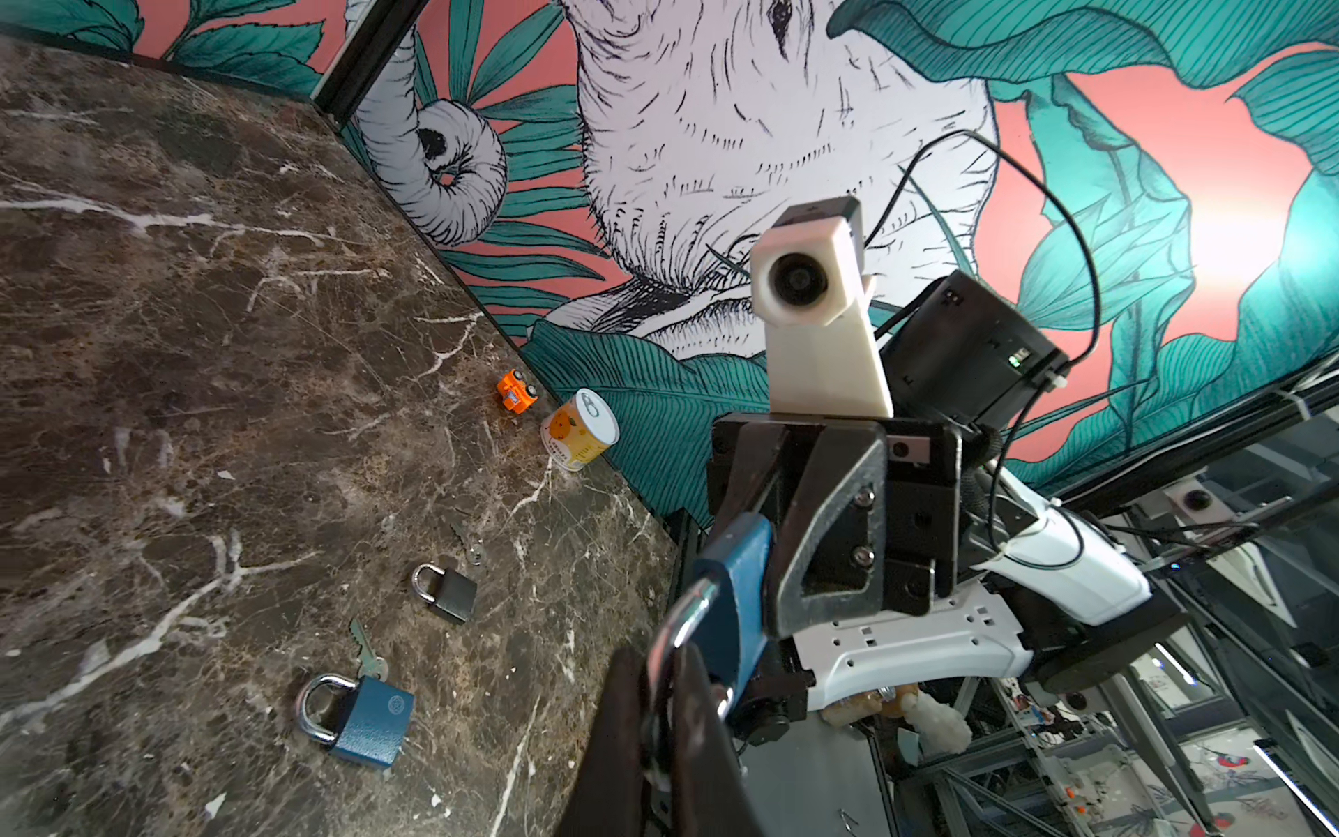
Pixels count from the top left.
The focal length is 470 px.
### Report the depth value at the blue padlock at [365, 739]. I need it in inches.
It's roughly 10.4 in from the lens.

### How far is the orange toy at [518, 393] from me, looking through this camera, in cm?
54.1 cm.

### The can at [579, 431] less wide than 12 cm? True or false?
True.

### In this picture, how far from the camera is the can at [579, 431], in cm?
Estimated at 54.8 cm.

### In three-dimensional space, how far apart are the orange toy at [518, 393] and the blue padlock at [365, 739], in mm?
Best guess: 334 mm.

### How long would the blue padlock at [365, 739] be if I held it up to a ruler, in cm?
Somewhere around 6.2 cm.

